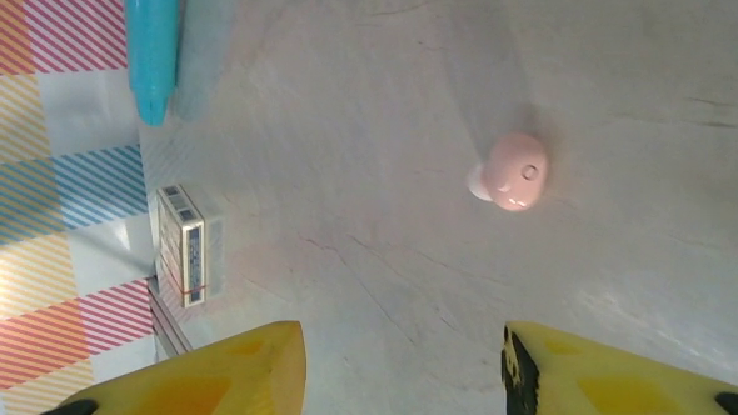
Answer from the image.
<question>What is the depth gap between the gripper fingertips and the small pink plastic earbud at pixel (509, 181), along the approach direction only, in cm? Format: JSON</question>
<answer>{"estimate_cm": 4.9}</answer>
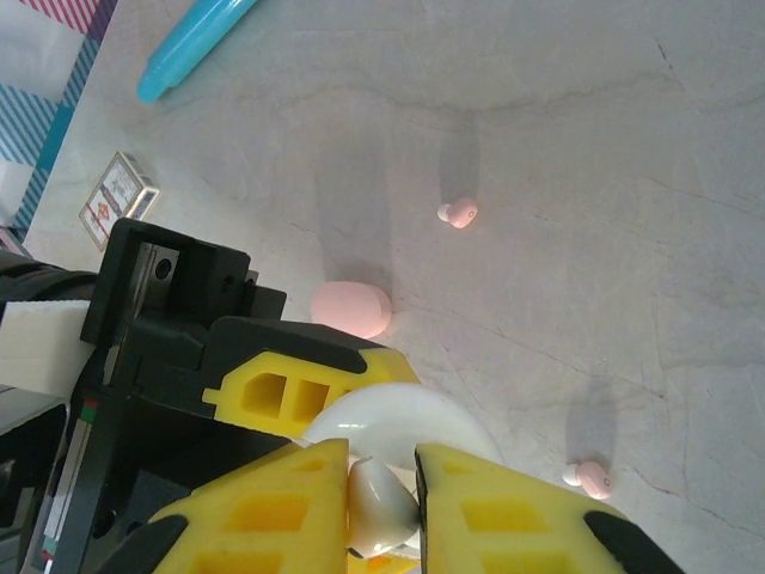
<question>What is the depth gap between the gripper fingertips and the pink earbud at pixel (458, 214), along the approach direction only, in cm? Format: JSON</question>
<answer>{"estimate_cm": 23.5}</answer>
